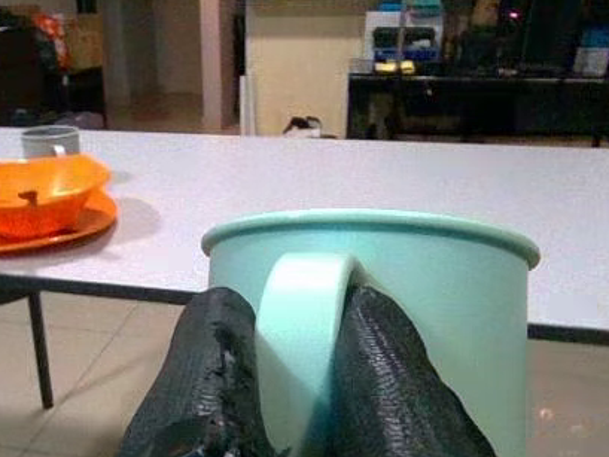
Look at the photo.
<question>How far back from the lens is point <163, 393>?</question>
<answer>Roughly 0.067 m</answer>
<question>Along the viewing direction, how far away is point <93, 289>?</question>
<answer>Roughly 0.520 m</answer>
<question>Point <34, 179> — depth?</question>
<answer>Roughly 0.673 m</answer>
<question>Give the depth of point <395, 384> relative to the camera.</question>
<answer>Roughly 0.068 m</answer>
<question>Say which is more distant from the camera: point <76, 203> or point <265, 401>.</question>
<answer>Point <76, 203></answer>
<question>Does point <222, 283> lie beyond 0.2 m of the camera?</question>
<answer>No</answer>
